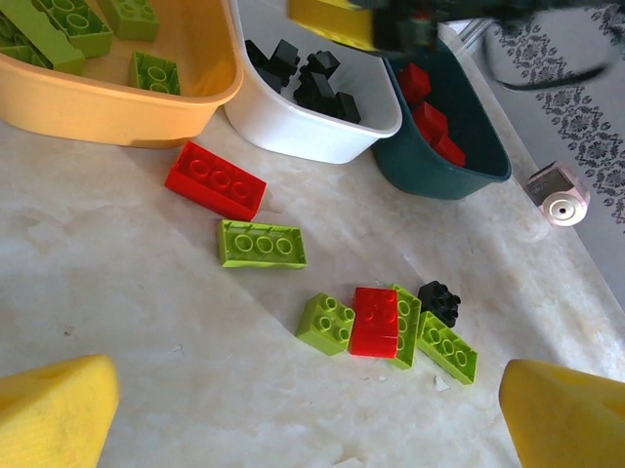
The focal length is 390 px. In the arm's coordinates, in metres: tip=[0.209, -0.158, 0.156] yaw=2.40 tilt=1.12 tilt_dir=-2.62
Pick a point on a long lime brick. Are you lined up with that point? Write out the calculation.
Long lime brick: at (445, 348)
Where the gripper would land if lowered vertically: (159, 433)
Error right in the image ≈ 0.221 m
Error up in the image ≈ 0.077 m
Image right, in the arm's axes = (cos(yaw), sin(yaw)) = (cos(2.40), sin(2.40)) = (-0.737, 0.675)
Image up, in the arm's axes = (-sin(yaw), cos(yaw)) = (-0.675, -0.737)
Move = error right · image right + error up · image up = 0.221 · (-0.737, 0.675) + 0.077 · (-0.675, -0.737) = (-0.215, 0.092) m
New position = tip + move = (0.209, -0.158) + (-0.215, 0.092) = (-0.006, -0.066) m
Length of the move = √((-0.215)² + 0.092²) = 0.234 m
Lined up (within 0.02 m)? 0.234 ≥ 0.02, so no
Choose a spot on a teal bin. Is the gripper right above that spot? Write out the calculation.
Teal bin: at (406, 160)
Where the gripper would land if lowered vertically: (159, 433)
Error right in the image ≈ 0.176 m
Error up in the image ≈ 0.249 m
Image right, in the arm's axes = (cos(yaw), sin(yaw)) = (cos(2.40), sin(2.40)) = (-0.737, 0.675)
Image up, in the arm's axes = (-sin(yaw), cos(yaw)) = (-0.675, -0.737)
Move = error right · image right + error up · image up = 0.176 · (-0.737, 0.675) + 0.249 · (-0.675, -0.737) = (-0.298, -0.065) m
New position = tip + move = (0.209, -0.158) + (-0.298, -0.065) = (-0.089, -0.223) m
Length of the move = √((-0.298)² + (-0.065)²) = 0.305 m
Lined up (within 0.02 m)? 0.305 ≥ 0.02, so no
